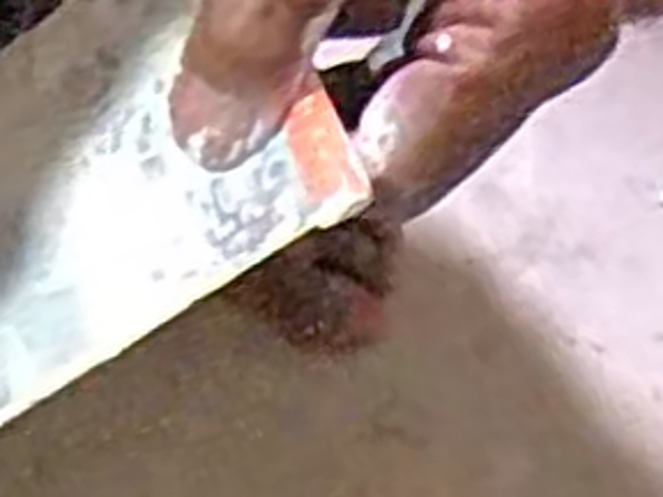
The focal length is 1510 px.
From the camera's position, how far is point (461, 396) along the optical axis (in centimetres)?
55.7

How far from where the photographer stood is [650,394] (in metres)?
0.577

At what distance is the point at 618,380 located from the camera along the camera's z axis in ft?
1.896

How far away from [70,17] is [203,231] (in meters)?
0.061

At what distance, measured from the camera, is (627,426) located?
567mm

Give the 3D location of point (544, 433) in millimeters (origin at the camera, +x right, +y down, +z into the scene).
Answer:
(76, 66, 555)

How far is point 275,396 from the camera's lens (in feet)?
1.823

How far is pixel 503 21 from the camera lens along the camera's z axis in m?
0.251

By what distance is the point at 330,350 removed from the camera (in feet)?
1.838

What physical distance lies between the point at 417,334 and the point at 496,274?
45mm

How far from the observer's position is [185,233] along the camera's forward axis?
262 mm

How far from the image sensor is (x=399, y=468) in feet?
1.802

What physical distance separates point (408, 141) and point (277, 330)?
1.027 ft

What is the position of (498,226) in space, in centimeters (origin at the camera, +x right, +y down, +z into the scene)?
(6.5, -0.9, 59.6)

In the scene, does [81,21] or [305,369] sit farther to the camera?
[305,369]

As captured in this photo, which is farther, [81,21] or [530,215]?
[530,215]

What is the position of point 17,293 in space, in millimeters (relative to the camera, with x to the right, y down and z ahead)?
(-58, 8, 275)

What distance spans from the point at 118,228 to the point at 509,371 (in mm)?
312

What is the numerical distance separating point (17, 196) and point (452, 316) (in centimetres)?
30.1

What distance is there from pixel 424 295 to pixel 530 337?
4.2 cm
